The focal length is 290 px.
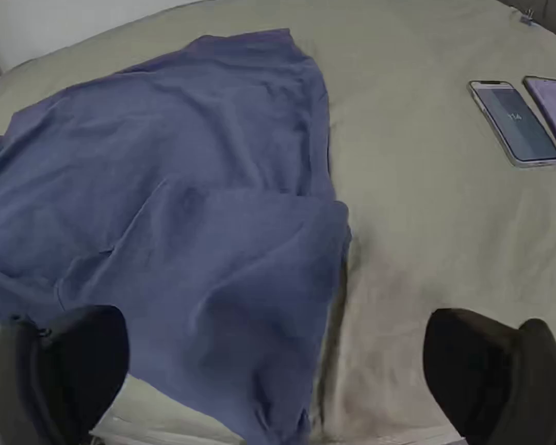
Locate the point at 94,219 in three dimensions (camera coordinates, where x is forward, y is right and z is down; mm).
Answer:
(256, -181, 4)

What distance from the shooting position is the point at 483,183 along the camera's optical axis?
0.722 ft

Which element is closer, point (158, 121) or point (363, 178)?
point (363, 178)

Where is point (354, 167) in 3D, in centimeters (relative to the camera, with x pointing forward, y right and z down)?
(25.4, 6.9, -4.8)

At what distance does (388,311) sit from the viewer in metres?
0.180

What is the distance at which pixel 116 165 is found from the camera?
0.296 m

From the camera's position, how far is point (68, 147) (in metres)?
0.330

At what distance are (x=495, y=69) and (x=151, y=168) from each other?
0.469 m

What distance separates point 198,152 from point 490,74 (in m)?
0.395

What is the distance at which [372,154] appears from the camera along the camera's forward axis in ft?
0.851

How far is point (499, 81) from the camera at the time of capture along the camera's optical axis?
0.933 feet

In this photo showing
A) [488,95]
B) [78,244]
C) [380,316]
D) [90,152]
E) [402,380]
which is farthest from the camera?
[90,152]

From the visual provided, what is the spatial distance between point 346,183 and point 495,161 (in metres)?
0.154

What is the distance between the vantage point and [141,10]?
2.850ft

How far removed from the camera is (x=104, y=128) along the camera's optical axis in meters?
0.338

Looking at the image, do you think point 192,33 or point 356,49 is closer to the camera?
point 356,49

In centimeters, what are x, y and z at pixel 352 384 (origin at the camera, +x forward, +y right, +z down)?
(16.0, 4.4, 10.0)

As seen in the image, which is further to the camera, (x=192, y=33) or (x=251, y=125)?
(x=192, y=33)

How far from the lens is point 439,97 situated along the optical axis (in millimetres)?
289

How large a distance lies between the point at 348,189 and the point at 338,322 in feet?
0.365

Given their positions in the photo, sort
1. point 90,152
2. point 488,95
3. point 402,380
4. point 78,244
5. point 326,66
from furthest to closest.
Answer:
point 326,66 → point 90,152 → point 488,95 → point 78,244 → point 402,380

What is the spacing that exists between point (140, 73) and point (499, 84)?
0.536 metres

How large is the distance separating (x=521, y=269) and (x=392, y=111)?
207 mm
